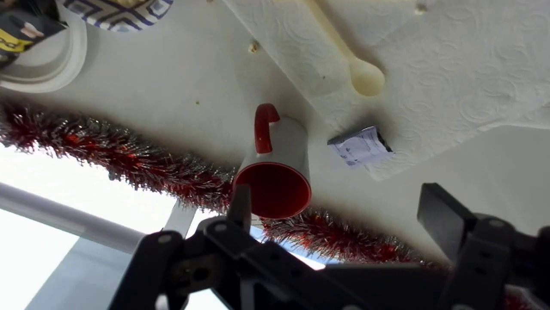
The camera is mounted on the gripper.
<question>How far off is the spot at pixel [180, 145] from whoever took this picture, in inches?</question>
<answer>18.7 in</answer>
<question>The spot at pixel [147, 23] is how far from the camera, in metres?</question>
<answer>0.333 m</answer>
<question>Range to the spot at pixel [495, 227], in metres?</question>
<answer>0.113 m</answer>
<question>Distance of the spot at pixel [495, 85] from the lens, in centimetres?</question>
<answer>36.0 cm</answer>
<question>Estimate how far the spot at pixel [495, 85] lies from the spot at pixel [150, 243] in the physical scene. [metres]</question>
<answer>0.402 m</answer>
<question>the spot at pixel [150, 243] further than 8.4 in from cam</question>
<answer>No</answer>
